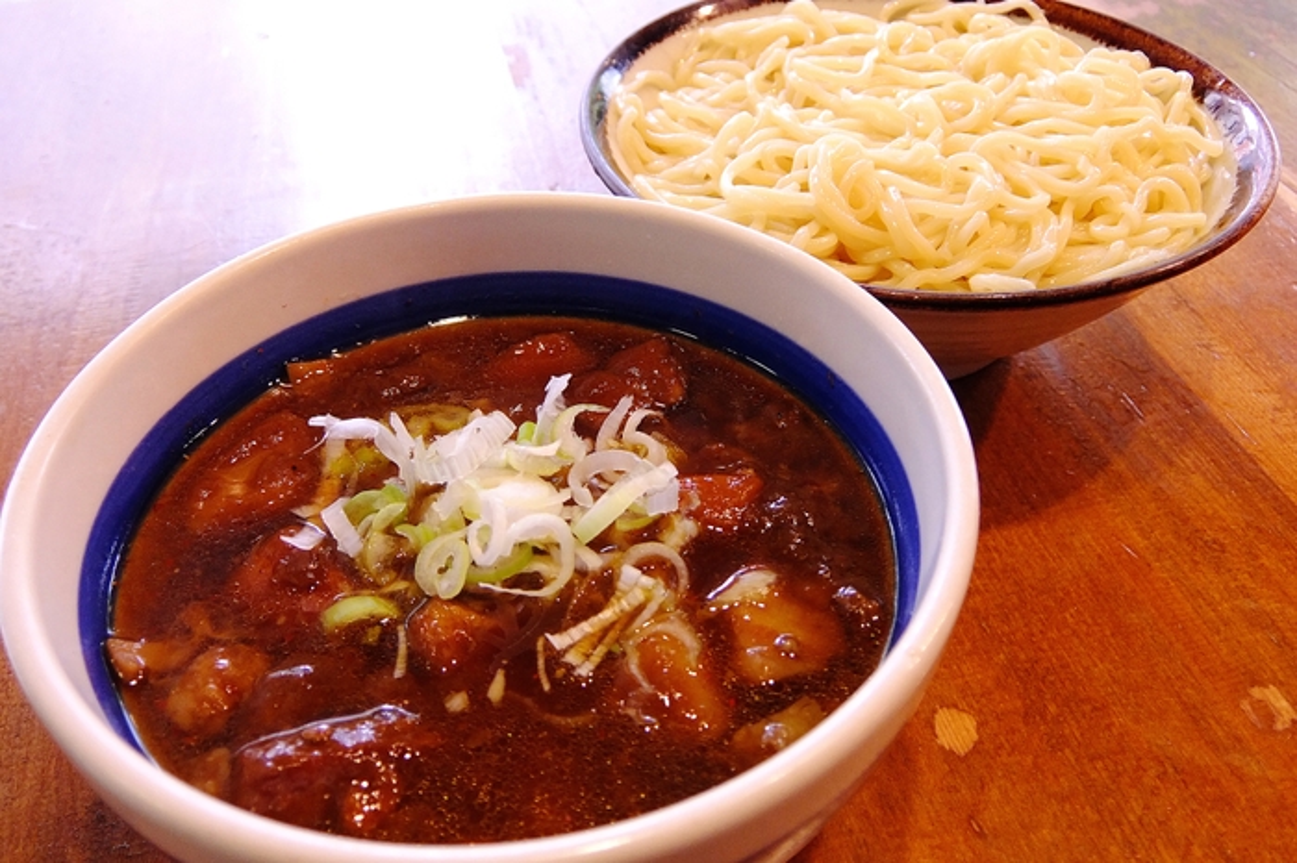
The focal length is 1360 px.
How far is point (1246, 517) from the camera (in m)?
0.33
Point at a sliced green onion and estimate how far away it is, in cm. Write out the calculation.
Pixel: (358, 610)
Opposite edges: (321, 617), (395, 604)
Size in pixels = sqrt((395 - 321)^2 + (617 - 604)^2) = 75 px
True size: about 1.4 cm
Distance = focal length * true size / size in pixels = 1360 * 1.4 / 75 = 25.4 cm
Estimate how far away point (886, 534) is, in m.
0.26
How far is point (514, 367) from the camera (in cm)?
30.0
